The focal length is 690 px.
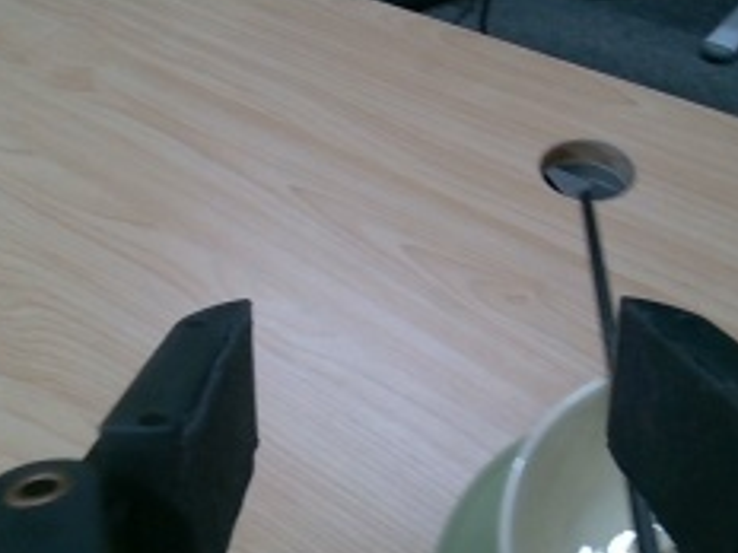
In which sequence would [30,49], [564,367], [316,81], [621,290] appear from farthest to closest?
[30,49] → [316,81] → [621,290] → [564,367]

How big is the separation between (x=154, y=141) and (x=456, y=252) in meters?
0.196

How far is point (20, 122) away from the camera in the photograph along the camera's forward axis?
1.415ft

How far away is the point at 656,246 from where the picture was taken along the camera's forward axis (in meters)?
0.331

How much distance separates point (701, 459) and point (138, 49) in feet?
1.571

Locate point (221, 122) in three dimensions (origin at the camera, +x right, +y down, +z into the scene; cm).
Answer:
(-8.8, -9.2, 41.7)

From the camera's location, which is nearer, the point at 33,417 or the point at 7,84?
the point at 33,417

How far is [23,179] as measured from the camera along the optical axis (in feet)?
1.296

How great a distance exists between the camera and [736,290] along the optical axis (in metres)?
0.311

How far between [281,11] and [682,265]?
328 millimetres

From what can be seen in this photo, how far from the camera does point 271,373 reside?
0.298 metres

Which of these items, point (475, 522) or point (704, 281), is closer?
point (475, 522)

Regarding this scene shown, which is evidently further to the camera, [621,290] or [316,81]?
[316,81]

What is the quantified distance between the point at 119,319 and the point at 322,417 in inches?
4.45

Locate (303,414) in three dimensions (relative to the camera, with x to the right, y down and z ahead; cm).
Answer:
(-2.7, 5.7, 28.4)

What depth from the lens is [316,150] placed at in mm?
393

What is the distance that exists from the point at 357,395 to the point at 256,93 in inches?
9.01

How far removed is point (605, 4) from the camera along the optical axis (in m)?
1.674

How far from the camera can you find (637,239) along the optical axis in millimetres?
335

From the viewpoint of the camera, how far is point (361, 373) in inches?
11.62

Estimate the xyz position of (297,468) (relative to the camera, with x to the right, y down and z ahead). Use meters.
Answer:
(-0.028, 0.075, 0.268)

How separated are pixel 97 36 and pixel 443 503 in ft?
1.344

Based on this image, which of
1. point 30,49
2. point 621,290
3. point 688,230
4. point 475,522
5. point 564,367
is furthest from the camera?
point 30,49
